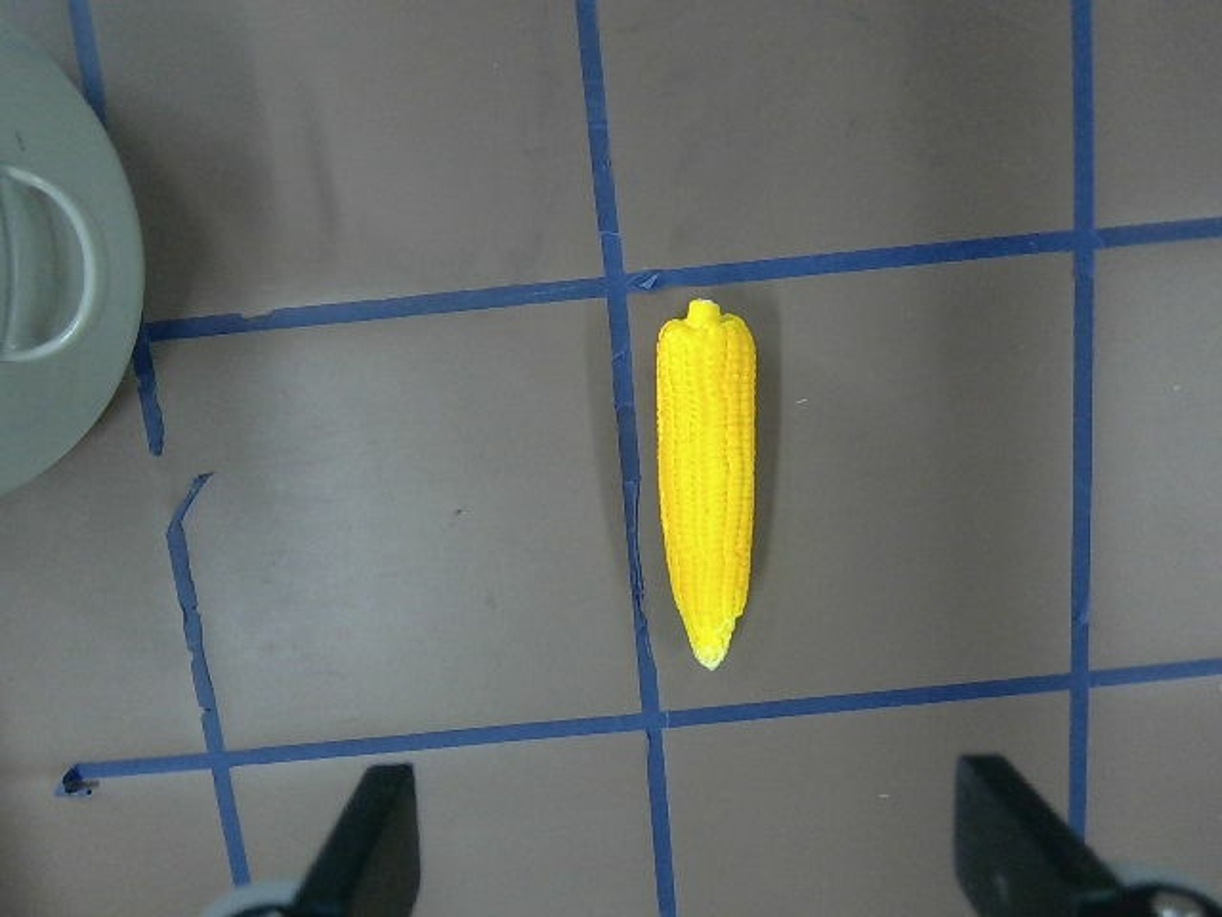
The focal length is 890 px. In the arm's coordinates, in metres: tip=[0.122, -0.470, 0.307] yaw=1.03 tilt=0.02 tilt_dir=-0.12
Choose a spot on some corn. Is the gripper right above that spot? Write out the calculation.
Corn: at (707, 348)
Where the gripper would land: (636, 496)
Error right in the picture ≈ 0.033 m
Error up in the picture ≈ 0.077 m
Picture right, in the arm's axes = (cos(yaw), sin(yaw)) = (cos(1.03), sin(1.03)) = (0.515, 0.857)
Picture up, in the arm's axes = (-sin(yaw), cos(yaw)) = (-0.857, 0.515)
Move = error right × picture right + error up × picture up = 0.033 × (0.515, 0.857) + 0.077 × (-0.857, 0.515) = (-0.049, 0.068) m
Goal = tip + move = (0.122, -0.470) + (-0.049, 0.068) = (0.073, -0.402) m
Length of the move = √((-0.049)² + 0.068²) = 0.084 m
Lined up (within 0.02 m)? 0.084 ≥ 0.02, so no
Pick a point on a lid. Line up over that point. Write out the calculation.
Lid: at (69, 230)
Where the gripper would land: (636, 496)
Error right in the picture ≈ -0.222 m
Error up in the picture ≈ 0.130 m
Picture right, in the arm's axes = (cos(yaw), sin(yaw)) = (cos(1.03), sin(1.03)) = (0.515, 0.857)
Picture up, in the arm's axes = (-sin(yaw), cos(yaw)) = (-0.857, 0.515)
Move = error right × picture right + error up × picture up = -0.222 × (0.515, 0.857) + 0.130 × (-0.857, 0.515) = (-0.226, -0.123) m
Goal = tip + move = (0.122, -0.470) + (-0.226, -0.123) = (-0.104, -0.593) m
Length of the move = √((-0.226)² + (-0.123)²) = 0.257 m
Already lined up (within 0.02 m)? 0.257 ≥ 0.02, so no
